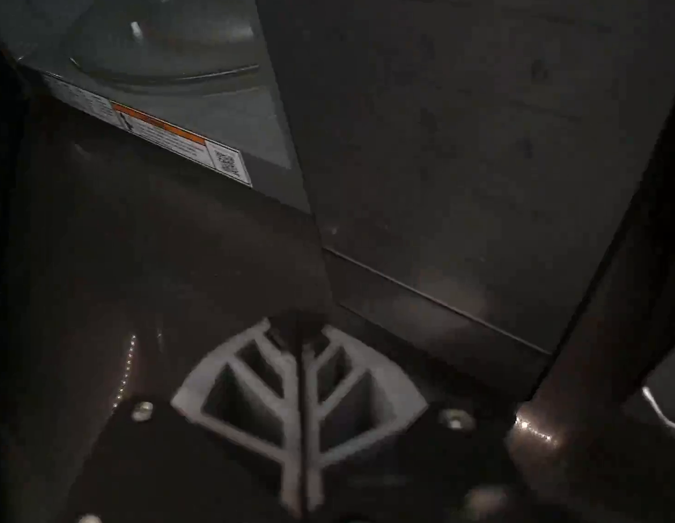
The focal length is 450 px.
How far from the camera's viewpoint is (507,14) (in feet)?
0.22

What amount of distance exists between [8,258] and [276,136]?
20.2 cm

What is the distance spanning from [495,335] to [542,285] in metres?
0.04

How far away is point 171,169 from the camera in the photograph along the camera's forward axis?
29.1 cm

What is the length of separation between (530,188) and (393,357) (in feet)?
0.39

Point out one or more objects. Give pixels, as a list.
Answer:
- round glass plate [159, 53]

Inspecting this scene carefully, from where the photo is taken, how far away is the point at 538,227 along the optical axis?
9.9 cm

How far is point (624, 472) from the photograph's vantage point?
159mm

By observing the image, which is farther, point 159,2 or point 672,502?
point 159,2

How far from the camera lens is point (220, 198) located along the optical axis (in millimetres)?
268

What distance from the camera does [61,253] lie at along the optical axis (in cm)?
26.3

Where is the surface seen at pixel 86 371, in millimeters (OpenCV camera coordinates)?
(-125, 58, 215)

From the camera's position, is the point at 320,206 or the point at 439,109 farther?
the point at 320,206

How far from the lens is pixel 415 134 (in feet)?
0.32

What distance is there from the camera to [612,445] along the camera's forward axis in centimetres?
16.4

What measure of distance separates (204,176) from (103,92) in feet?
0.35

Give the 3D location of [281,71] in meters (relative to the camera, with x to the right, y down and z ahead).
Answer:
(-0.014, -0.048, 0.107)

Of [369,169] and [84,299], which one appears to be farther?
[84,299]
